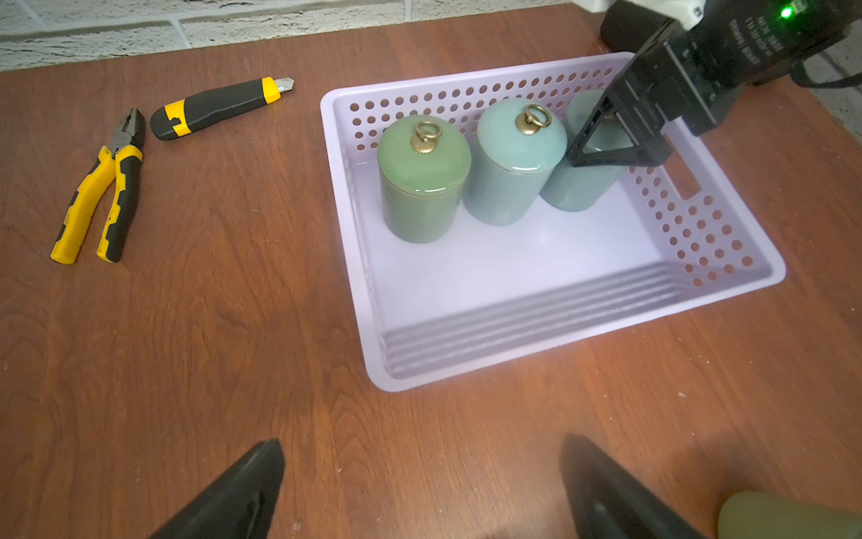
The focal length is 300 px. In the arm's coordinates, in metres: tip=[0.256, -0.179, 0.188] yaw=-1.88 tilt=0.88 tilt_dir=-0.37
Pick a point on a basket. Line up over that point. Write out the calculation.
Basket: pixel (534, 285)
Going straight down, the gripper lands at: (411, 427)
Error right in the picture ≈ 0.125 m
Error up in the picture ≈ 0.124 m
Picture right, in the arm's axes = (cos(yaw), sin(yaw)) = (cos(-1.88), sin(-1.88)) = (-0.304, -0.953)
Picture up, in the arm's axes = (-sin(yaw), cos(yaw)) = (0.953, -0.304)
Move = error right · picture right + error up · picture up = 0.125 · (-0.304, -0.953) + 0.124 · (0.953, -0.304) = (0.080, -0.157) m
New position = tip + move = (0.256, -0.179) + (0.080, -0.157) = (0.336, -0.336) m
Length of the move = √(0.080² + (-0.157)²) = 0.176 m
Lined up before moving (within 0.02 m)? 0.176 ≥ 0.02, so no
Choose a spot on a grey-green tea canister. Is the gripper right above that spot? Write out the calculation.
Grey-green tea canister: pixel (423, 152)
Going straight down, the gripper lands at: (411, 427)
Error right in the picture ≈ 0.005 m
Error up in the picture ≈ 0.193 m
Picture right, in the arm's axes = (cos(yaw), sin(yaw)) = (cos(-1.88), sin(-1.88)) = (-0.304, -0.953)
Picture up, in the arm's axes = (-sin(yaw), cos(yaw)) = (0.953, -0.304)
Move = error right · picture right + error up · picture up = 0.005 · (-0.304, -0.953) + 0.193 · (0.953, -0.304) = (0.182, -0.063) m
New position = tip + move = (0.256, -0.179) + (0.182, -0.063) = (0.438, -0.242) m
Length of the move = √(0.182² + (-0.063)²) = 0.193 m
Lined up (within 0.02 m)? 0.193 ≥ 0.02, so no
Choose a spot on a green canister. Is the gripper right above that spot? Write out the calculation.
Green canister: pixel (573, 189)
Going straight down, the gripper lands at: (411, 427)
Error right in the picture ≈ 0.164 m
Error up in the picture ≈ 0.210 m
Picture right, in the arm's axes = (cos(yaw), sin(yaw)) = (cos(-1.88), sin(-1.88)) = (-0.304, -0.953)
Picture up, in the arm's axes = (-sin(yaw), cos(yaw)) = (0.953, -0.304)
Move = error right · picture right + error up · picture up = 0.164 · (-0.304, -0.953) + 0.210 · (0.953, -0.304) = (0.150, -0.220) m
New position = tip + move = (0.256, -0.179) + (0.150, -0.220) = (0.406, -0.399) m
Length of the move = √(0.150² + (-0.220)²) = 0.266 m
Lined up (within 0.02 m)? 0.266 ≥ 0.02, so no
